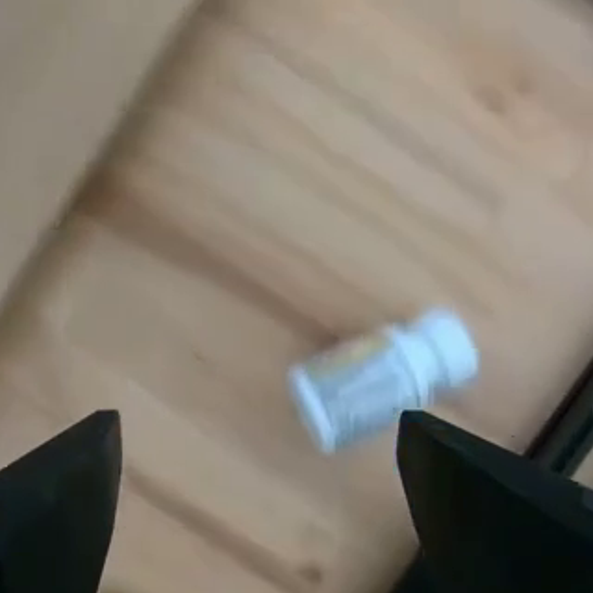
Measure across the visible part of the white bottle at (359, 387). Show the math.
Real size: about 10.1 cm
Endpoints: (300, 415), (469, 338)
Size in the image = sqrt((469 - 300)^2 + (415 - 338)^2) = 186 px
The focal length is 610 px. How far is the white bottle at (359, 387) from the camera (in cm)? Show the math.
Depth = focal length * real size / size in the image = 610 * 10.1 / 186 = 33.1 cm
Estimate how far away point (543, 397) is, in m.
0.354
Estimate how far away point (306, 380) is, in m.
0.314
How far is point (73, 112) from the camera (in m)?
0.321
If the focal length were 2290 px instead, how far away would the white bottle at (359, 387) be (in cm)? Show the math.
Depth = focal length * real size / size in the image = 2290 * 10.1 / 186 = 124.3 cm
